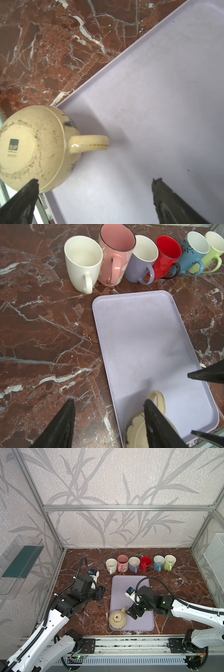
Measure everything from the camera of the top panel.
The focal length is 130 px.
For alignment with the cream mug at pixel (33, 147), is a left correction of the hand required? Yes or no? yes
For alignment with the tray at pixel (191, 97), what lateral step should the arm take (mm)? 142 mm to the right
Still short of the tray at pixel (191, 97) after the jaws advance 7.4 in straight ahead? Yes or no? no
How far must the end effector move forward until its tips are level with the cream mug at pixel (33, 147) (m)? 0.03 m
